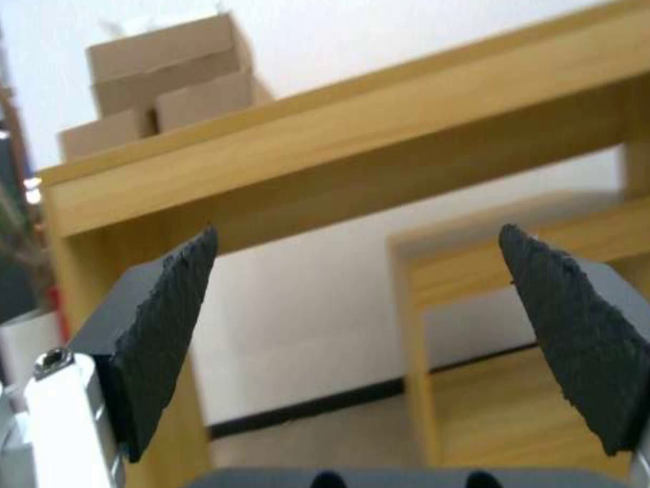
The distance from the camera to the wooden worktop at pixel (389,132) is 60 centimeters.
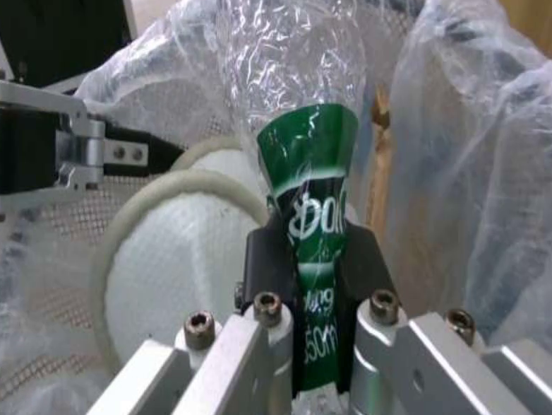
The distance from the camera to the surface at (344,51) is 13 centimeters.
